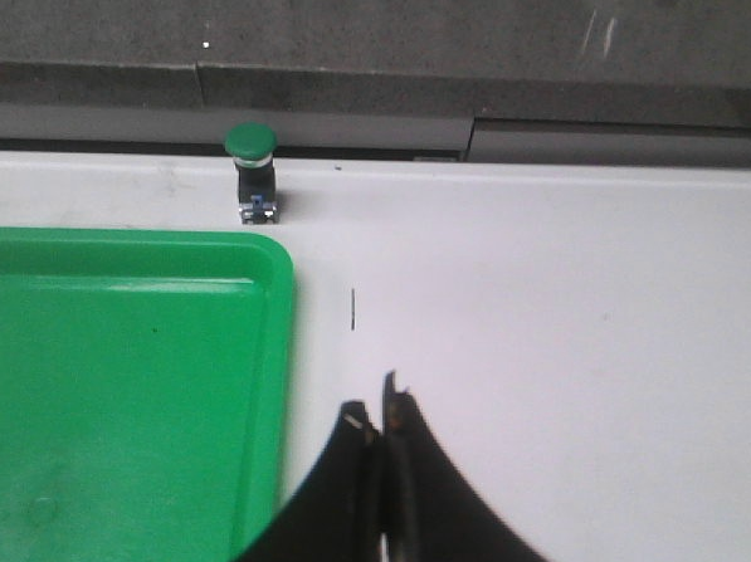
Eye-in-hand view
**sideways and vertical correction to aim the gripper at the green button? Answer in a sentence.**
It needs 3.6 inches to the left and 0.2 inches up.

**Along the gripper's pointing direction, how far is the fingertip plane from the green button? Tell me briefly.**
Estimated 14.1 inches.

